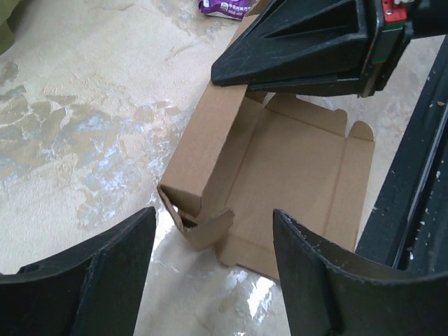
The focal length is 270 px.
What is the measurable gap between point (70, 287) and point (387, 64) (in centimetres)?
16.2

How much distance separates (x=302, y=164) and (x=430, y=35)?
12.5cm

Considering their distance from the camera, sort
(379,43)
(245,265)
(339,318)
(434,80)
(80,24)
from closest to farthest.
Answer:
1. (339,318)
2. (379,43)
3. (245,265)
4. (80,24)
5. (434,80)

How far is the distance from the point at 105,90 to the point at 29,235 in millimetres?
132

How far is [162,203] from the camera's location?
21.2 centimetres

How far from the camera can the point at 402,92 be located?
29.5 centimetres

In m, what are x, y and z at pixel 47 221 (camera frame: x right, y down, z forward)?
(-0.130, 0.037, 0.195)

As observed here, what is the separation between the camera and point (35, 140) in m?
0.22

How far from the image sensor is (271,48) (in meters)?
0.15

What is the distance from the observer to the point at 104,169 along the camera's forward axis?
0.21 meters

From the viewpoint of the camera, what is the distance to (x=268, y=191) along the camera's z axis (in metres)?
0.23

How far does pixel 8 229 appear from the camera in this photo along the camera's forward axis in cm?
18.9

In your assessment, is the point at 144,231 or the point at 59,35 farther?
the point at 59,35

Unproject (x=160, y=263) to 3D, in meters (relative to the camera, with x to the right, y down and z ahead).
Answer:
(-0.049, 0.067, 0.195)

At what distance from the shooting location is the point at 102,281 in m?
0.08

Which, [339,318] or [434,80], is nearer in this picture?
[339,318]

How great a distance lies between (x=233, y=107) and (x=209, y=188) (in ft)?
0.29
